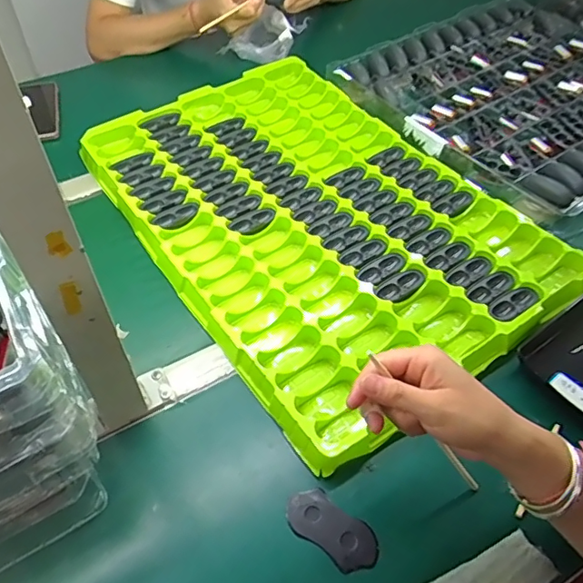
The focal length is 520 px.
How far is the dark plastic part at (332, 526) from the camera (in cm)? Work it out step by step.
Edges: (292, 497), (375, 565)
True size: about 9.1 cm
Size in the image = sqrt((375 - 292)^2 + (565 - 497)^2) = 107 px
Distance from the camera = focal length * true size / size in the image = 520 * 9.1 / 107 = 44.2 cm
